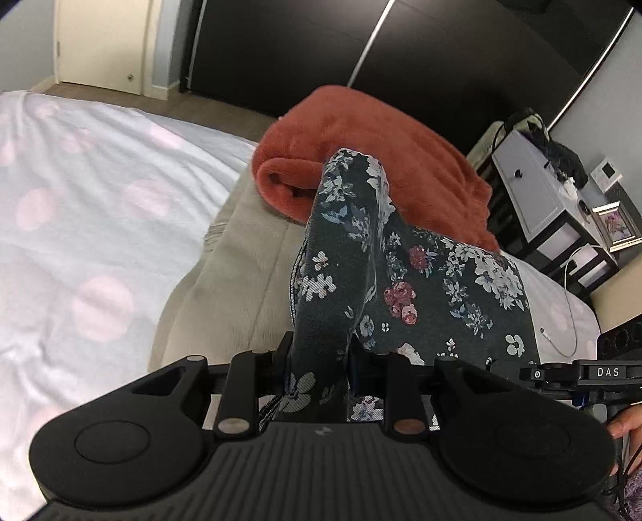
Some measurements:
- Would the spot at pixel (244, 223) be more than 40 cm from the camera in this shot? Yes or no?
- no
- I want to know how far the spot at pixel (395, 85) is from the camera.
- The z-distance from the camera to the spot at pixel (395, 85) is 108 cm.
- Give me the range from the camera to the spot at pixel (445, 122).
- From the lens, the spot at pixel (445, 122) is about 117 cm away.
